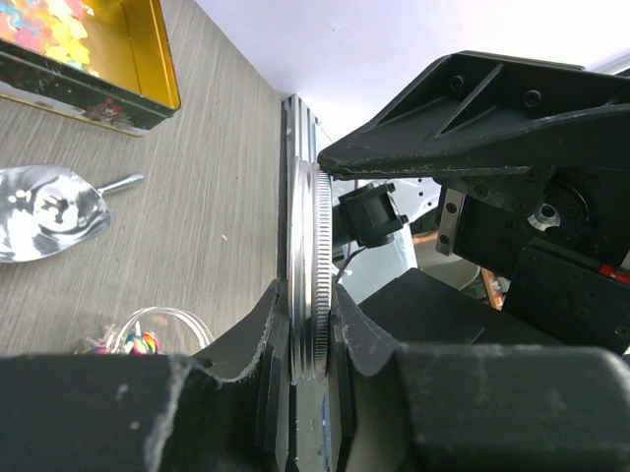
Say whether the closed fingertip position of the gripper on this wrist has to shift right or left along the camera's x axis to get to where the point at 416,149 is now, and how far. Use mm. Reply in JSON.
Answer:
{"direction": "right", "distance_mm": 35}

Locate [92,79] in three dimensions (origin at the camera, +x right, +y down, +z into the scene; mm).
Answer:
(-166, -118, 283)

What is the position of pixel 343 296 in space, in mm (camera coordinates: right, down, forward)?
(8, 18, 118)

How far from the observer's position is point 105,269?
0.990 ft

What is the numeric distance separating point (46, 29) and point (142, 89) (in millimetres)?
89

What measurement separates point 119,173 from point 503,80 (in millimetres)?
316

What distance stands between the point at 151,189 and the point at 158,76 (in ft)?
0.36

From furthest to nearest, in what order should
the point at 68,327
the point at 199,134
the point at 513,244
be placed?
the point at 199,134, the point at 68,327, the point at 513,244

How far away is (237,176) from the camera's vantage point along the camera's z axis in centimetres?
50.0

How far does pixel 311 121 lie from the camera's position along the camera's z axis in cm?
77.1

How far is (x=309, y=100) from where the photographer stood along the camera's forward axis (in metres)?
0.77

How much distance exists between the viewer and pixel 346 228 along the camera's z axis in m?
0.56

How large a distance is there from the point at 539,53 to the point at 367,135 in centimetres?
74.2

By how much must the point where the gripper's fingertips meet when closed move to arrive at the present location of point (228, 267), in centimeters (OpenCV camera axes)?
(-9.3, 1.5, 27.7)

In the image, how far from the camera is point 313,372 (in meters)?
0.12

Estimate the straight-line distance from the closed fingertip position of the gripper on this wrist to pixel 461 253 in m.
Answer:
0.11

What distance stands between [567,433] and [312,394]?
487 mm

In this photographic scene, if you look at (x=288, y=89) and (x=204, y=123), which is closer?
(x=204, y=123)

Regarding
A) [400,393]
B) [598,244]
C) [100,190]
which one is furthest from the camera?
[100,190]

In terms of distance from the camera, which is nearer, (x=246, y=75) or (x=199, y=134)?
(x=199, y=134)

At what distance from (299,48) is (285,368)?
0.68 metres

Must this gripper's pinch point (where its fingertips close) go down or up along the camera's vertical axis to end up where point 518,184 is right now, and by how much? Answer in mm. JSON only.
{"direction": "up", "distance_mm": 41}

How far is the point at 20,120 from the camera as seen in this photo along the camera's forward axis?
0.924ft

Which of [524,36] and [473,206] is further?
[524,36]

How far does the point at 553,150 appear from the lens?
0.12m

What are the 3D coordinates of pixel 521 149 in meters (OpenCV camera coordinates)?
(0.064, -0.027, 0.119)

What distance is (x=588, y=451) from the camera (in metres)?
0.03
